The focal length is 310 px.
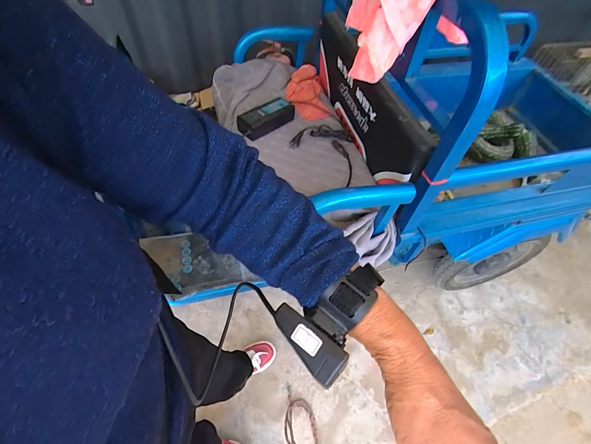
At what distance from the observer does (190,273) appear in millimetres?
1048

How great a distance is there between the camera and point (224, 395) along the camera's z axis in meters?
0.86

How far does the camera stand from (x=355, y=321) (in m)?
0.24

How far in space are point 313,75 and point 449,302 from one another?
42.09 inches

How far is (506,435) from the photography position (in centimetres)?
105.5

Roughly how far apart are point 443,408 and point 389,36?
619mm

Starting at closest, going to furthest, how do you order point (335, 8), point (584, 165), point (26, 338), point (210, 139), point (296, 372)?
1. point (26, 338)
2. point (210, 139)
3. point (584, 165)
4. point (335, 8)
5. point (296, 372)

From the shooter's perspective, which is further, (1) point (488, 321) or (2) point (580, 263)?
(2) point (580, 263)

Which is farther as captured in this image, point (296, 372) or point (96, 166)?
point (296, 372)

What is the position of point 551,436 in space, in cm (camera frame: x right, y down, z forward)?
(87.2, 73.1, 104.4)

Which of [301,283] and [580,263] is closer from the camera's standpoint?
[301,283]

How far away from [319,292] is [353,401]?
102.6cm

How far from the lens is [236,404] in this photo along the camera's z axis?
1.07m

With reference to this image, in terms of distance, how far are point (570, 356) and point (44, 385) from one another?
1.60 m

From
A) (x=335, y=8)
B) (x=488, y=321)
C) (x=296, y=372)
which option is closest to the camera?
(x=335, y=8)

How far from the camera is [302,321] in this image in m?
0.26

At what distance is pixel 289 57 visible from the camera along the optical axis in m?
1.39

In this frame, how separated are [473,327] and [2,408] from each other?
143.5 centimetres

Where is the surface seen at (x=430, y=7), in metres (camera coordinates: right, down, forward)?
(0.242, -0.382, 0.547)

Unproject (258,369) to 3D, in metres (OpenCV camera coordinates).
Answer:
(-0.130, 0.523, 1.090)

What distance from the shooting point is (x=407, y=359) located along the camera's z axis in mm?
222

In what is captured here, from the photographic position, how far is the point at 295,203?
0.26 m

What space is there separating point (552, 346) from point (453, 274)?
0.51 m
